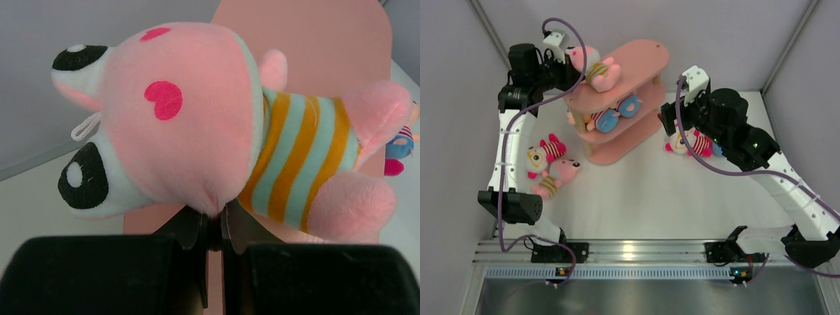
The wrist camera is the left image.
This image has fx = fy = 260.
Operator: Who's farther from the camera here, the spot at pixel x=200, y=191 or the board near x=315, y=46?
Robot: the board near x=315, y=46
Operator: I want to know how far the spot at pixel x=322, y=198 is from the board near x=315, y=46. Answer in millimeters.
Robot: 177 millimeters
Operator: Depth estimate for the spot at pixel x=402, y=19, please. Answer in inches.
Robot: 28 inches
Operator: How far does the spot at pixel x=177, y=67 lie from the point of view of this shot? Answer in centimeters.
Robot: 10 centimeters
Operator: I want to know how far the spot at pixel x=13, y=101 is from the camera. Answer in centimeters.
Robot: 41 centimeters
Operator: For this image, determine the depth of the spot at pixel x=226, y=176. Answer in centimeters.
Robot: 10 centimeters
